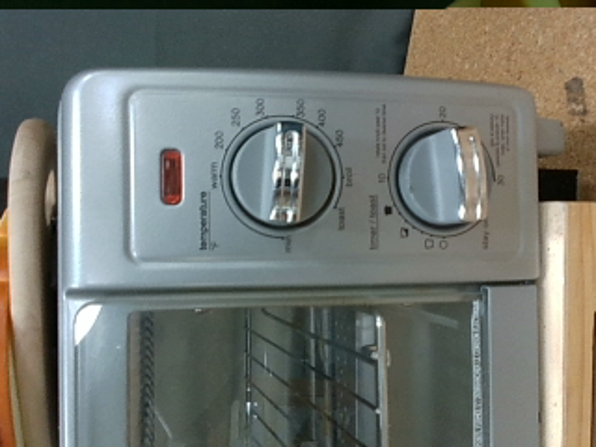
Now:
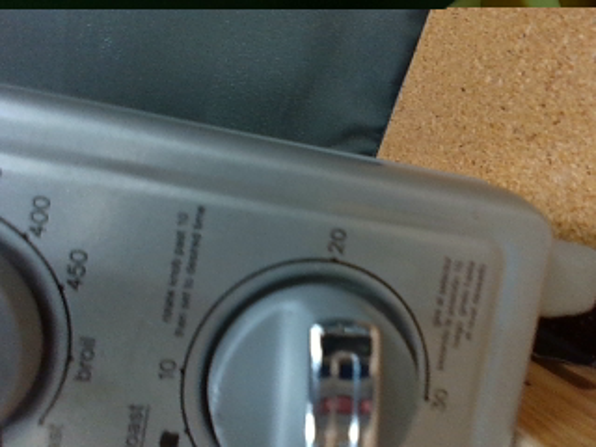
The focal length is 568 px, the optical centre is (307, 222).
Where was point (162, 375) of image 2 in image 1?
[380, 181]
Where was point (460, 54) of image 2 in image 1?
[444, 56]
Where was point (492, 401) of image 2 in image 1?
[525, 180]
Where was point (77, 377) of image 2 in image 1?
[346, 185]
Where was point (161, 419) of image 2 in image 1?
[383, 200]
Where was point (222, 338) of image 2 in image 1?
[402, 161]
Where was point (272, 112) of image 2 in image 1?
hidden
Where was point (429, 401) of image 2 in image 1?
[496, 181]
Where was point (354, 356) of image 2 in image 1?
[469, 139]
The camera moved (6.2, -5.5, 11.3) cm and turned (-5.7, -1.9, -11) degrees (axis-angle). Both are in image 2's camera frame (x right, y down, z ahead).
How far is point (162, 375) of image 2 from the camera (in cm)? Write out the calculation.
Match in image 1: (380, 181)
Lens distortion: small
Without the rotation = (380, 181) rotated by (5.7, 1.9, 11) degrees = (412, 140)
Parallax in x = 412 - 162 = 250 px
Pixels from centre = 412 - 307 = 105 px
Depth = (focal length * move right - pixels from centre * move ahead) / parallax = (568 * 6.2 - 105 * 11.3) / 250 = (3521.6 - 1186.5) / 250 = 2335.1 / 250 = 9.3 cm
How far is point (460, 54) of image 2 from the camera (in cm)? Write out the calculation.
Match in image 1: (444, 56)
Lens distortion: small
Without the rotation = (444, 56) rotated by (5.7, 1.9, 11) degrees = (505, 24)
Parallax in x = 505 - 460 = 45 px
Pixels from centre = 505 - 307 = 198 px
Depth = (focal length * move right - pixels from centre * move ahead) / parallax = (568 * 6.2 - 198 * 11.3) / 45 = (3521.6 - 2237.4) / 45 = 1284.2 / 45 = 28.5 cm
